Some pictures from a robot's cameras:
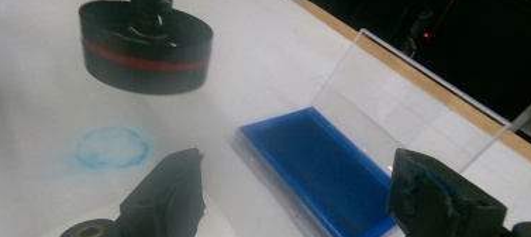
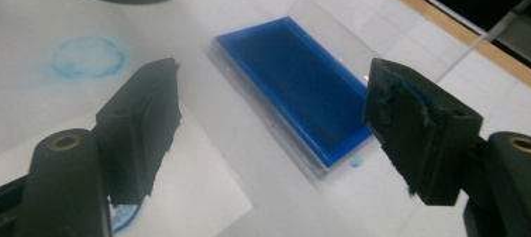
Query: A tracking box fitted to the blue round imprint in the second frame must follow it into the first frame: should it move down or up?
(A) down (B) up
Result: (A)
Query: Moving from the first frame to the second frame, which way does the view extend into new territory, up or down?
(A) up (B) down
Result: (B)
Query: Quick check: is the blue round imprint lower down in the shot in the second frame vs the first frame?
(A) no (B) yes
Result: (A)
